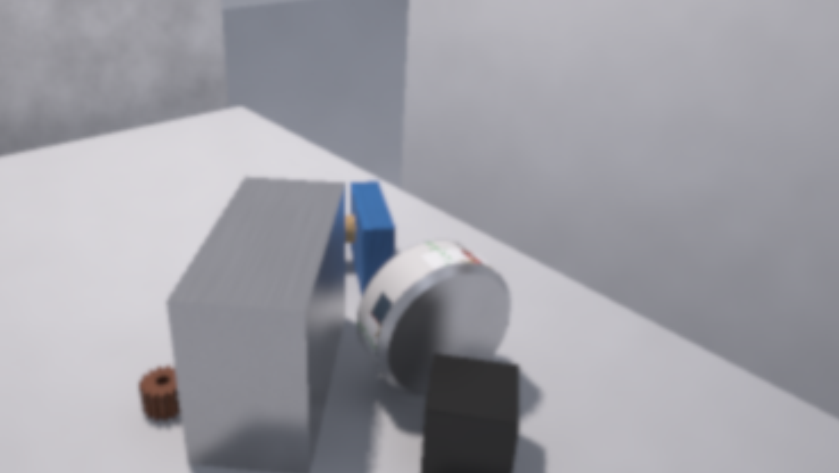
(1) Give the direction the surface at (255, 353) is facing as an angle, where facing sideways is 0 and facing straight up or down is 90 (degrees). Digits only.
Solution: 0
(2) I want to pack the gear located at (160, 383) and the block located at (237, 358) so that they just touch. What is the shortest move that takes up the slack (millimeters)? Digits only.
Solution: 12
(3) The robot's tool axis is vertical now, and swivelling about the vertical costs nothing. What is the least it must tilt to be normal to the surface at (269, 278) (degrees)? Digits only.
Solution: 0
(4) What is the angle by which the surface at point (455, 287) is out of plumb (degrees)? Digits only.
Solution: 1
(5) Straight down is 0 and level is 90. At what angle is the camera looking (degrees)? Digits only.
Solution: 61
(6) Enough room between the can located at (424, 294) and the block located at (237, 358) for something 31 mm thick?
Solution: No
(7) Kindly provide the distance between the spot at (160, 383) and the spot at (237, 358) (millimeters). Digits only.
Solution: 92
